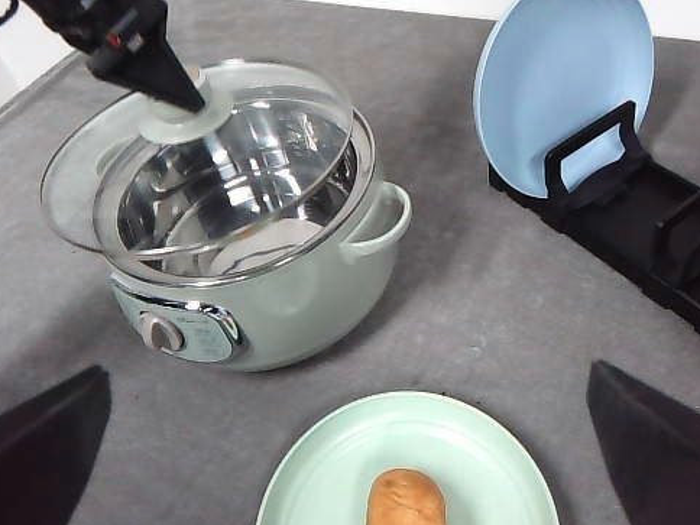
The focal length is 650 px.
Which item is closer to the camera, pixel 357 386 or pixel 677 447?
pixel 677 447

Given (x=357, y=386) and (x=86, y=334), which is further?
(x=86, y=334)

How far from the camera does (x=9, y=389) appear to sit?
0.606 m

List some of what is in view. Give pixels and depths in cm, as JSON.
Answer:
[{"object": "steamer", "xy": [253, 274], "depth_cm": 46.2}, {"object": "green plate", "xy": [308, 512], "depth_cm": 47.6}]

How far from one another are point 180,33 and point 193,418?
0.665m

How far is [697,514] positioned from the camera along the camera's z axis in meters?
0.083

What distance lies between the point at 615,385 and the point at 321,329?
16.24 inches

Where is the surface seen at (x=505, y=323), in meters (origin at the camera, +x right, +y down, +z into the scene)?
(0.131, 0.051, 0.555)

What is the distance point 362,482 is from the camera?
1.588 feet

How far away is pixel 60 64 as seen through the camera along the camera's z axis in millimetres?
996

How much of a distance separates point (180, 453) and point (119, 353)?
0.417ft

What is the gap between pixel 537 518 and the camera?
444 mm

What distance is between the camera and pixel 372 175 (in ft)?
1.655

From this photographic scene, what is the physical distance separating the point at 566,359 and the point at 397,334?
0.454 feet

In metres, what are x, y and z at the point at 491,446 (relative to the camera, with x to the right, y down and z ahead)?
(0.101, 0.131, 0.476)

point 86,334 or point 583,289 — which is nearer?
point 583,289

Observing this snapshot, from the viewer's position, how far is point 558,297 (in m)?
0.563

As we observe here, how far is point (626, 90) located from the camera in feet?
2.004
